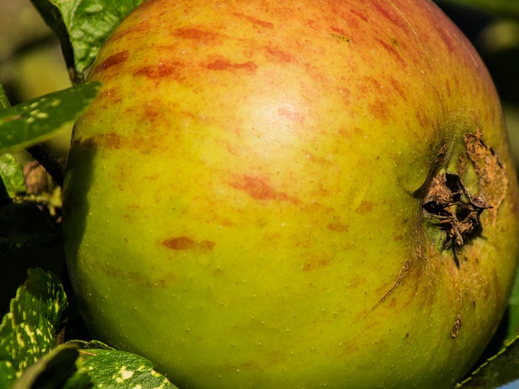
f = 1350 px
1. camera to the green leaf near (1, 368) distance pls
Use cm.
Somewhere near 18.5 cm.
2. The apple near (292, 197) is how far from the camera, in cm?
Roughly 18.9 cm from the viewpoint.
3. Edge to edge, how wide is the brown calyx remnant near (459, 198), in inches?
That'd be about 0.4 in.
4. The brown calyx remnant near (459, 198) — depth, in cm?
Roughly 21.5 cm.
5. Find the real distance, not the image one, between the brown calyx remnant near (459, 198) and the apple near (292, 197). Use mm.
About 36 mm, straight-line.
